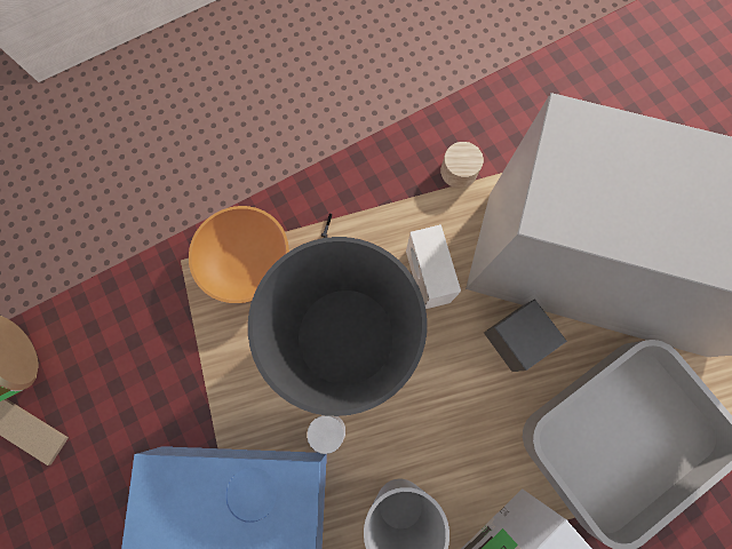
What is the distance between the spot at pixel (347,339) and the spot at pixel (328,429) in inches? 4in
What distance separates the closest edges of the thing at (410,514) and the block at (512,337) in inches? 6in
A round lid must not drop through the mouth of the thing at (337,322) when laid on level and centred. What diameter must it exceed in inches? 5in
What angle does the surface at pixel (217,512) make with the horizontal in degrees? 0 degrees
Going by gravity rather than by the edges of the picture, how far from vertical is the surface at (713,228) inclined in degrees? 90 degrees
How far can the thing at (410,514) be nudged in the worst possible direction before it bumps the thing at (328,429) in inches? 2in
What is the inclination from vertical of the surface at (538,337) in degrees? 90 degrees
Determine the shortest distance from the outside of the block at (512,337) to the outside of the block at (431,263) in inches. 2in
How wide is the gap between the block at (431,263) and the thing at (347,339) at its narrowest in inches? 1in
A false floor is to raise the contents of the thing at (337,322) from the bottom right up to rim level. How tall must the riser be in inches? 5in
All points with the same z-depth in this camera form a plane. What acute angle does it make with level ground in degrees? 13 degrees
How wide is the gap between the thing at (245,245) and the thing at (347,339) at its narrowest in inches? 1in
